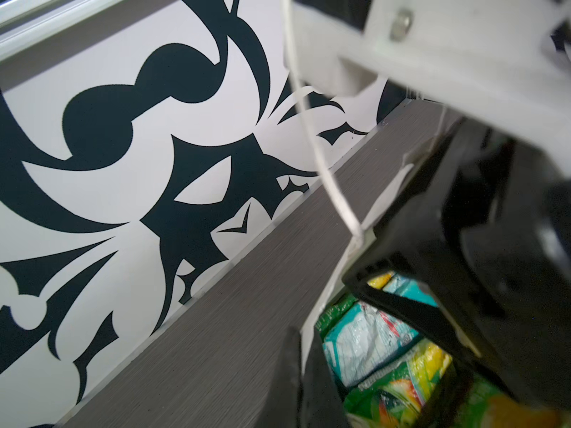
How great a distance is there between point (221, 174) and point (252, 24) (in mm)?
227

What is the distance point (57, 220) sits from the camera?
0.332m

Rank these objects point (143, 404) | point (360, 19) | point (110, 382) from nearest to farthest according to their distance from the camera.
point (360, 19), point (143, 404), point (110, 382)

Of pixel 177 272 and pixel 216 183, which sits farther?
pixel 177 272

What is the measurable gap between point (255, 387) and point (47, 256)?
32.8cm

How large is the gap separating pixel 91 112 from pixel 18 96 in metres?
0.057

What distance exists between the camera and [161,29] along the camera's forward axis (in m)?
0.303

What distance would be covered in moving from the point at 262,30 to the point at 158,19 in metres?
0.148

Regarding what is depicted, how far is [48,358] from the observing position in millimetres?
401

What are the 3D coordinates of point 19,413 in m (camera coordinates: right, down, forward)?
(-0.410, 0.287, 0.411)

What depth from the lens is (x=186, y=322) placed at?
456mm

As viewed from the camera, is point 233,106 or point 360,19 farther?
point 233,106

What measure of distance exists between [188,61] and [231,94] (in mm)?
73

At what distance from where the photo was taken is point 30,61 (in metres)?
0.257

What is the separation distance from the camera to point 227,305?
44.7 centimetres

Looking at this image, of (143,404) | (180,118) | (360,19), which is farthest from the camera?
(143,404)

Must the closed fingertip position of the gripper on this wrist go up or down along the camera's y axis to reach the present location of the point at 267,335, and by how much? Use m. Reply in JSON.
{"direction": "down", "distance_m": 0.133}

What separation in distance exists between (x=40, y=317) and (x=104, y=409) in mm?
172

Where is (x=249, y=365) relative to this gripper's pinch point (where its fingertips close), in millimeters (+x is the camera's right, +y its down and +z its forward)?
(-59, 167, 280)

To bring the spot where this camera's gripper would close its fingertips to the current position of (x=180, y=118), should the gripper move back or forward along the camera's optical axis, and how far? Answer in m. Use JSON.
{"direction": "forward", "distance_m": 0.265}

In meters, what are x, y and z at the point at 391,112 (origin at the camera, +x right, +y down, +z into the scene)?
(0.296, -0.265, 0.641)

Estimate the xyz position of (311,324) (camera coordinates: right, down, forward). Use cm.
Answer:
(1.3, 4.9, 11.6)

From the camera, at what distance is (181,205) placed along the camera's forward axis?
42.1 cm

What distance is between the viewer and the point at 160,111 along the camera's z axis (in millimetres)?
342

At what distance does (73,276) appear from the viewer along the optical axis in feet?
1.222

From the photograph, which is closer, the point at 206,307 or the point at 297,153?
the point at 206,307

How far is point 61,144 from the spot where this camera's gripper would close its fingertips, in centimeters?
36.1
